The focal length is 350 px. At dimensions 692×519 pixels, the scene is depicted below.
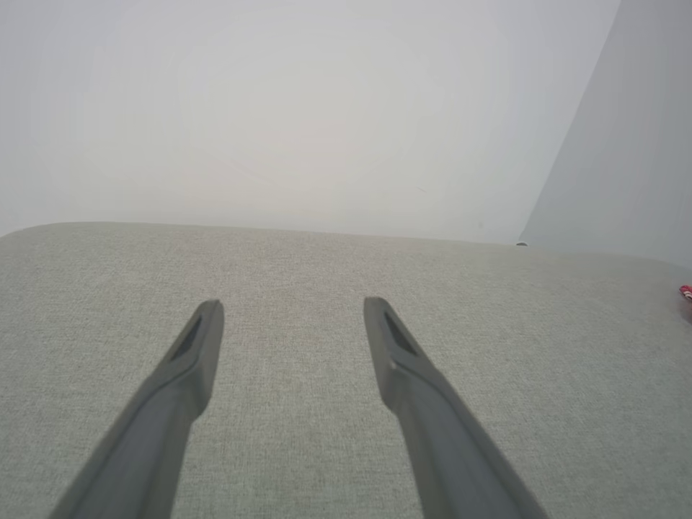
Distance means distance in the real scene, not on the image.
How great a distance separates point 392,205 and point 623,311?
0.427 metres

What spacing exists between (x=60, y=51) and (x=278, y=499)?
700mm

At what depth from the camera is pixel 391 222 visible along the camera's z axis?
76.7 centimetres

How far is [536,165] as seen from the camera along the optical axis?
76.7 centimetres

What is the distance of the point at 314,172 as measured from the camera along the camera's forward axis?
2.249ft

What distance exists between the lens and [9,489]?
163 millimetres

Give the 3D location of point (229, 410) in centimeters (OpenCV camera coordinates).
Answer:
(-8.0, 10.5, 23.1)

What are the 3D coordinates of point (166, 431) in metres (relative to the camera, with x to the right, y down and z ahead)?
(-0.035, 0.034, 0.063)

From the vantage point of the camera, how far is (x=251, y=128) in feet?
2.046

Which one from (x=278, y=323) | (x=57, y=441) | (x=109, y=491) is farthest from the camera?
(x=278, y=323)

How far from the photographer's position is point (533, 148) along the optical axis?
2.451 ft

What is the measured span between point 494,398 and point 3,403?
13.99 inches

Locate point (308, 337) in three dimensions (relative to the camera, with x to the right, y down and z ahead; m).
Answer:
(-0.032, 0.068, 0.301)

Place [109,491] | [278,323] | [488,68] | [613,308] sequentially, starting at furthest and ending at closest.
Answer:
[488,68], [613,308], [278,323], [109,491]

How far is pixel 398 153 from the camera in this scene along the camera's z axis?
0.700 m

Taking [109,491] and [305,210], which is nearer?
[109,491]

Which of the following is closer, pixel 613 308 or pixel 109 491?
pixel 109 491

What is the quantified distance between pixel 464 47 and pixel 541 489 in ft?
2.141

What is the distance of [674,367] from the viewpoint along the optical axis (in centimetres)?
35.1

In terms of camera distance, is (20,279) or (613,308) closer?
(20,279)

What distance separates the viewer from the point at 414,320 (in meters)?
0.342

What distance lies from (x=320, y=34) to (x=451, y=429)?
651 millimetres

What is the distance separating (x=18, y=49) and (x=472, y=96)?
76.4cm
